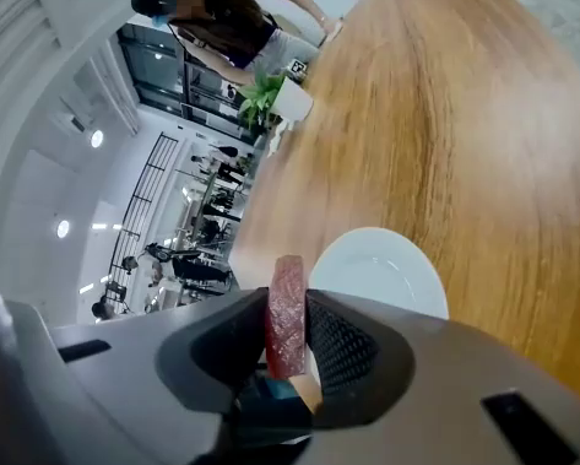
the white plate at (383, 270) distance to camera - 0.147 meters
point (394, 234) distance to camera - 0.141 meters
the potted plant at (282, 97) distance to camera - 0.402 meters
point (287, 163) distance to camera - 0.493 meters
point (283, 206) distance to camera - 0.424 meters
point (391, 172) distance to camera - 0.169 meters
